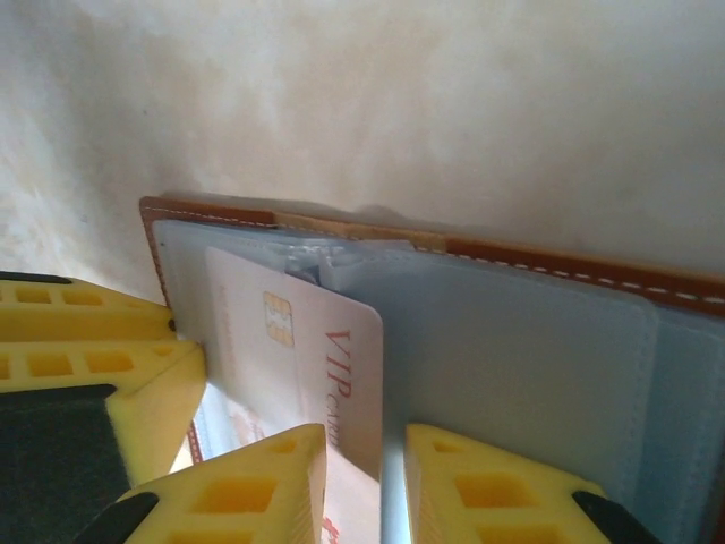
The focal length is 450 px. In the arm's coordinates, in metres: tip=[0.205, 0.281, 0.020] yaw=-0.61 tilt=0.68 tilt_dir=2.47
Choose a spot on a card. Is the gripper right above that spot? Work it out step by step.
Card: pixel (300, 363)
Spot straight below the gripper: (370, 440)
Error right in the picture ~ -0.020 m
Error up in the picture ~ 0.011 m
Picture right, in the arm's axes = (cos(yaw), sin(yaw)) = (cos(-0.61), sin(-0.61)) = (0.820, -0.573)
Picture up, in the arm's axes = (-sin(yaw), cos(yaw)) = (0.573, 0.820)
Move = error right * picture right + error up * picture up = -0.020 * (0.820, -0.573) + 0.011 * (0.573, 0.820) = (-0.010, 0.020) m
Target = tip + move = (0.205, 0.281) + (-0.010, 0.020) = (0.195, 0.301) m
Length of the move = sqrt((-0.010)**2 + 0.020**2) = 0.022 m
Lined up (within 0.02 m)? 0.022 >= 0.02, so no
